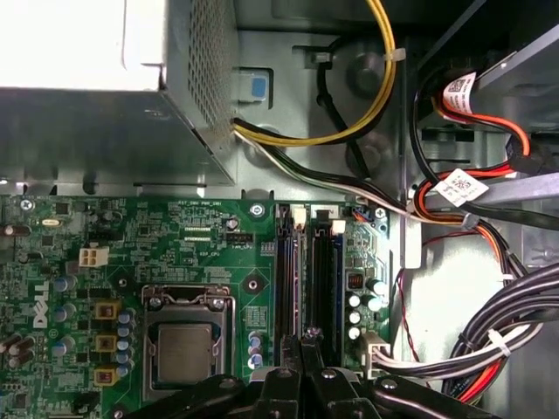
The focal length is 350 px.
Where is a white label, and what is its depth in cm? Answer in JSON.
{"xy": [457, 92], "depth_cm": 15.1}
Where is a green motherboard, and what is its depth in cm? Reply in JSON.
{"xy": [136, 298], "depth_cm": 19.9}
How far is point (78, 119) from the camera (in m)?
0.080
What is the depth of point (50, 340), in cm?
19.6
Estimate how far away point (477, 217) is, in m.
0.175
